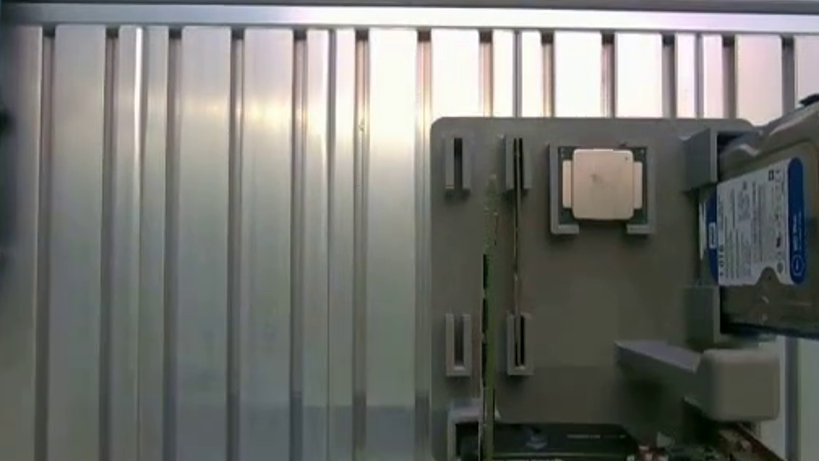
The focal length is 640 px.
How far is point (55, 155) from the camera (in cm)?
40.1
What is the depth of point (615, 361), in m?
0.400
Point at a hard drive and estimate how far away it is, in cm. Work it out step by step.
Location: (801, 228)
Edge pixels: (799, 334), (806, 104)
Size in the image = √((806 - 799)² + (334 - 104)²) = 230 px
Physical size ≈ 10.5 cm
Depth = focal length × physical size / size in the image = 640 × 10.5 / 230 = 29.2 cm
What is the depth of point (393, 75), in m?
0.409
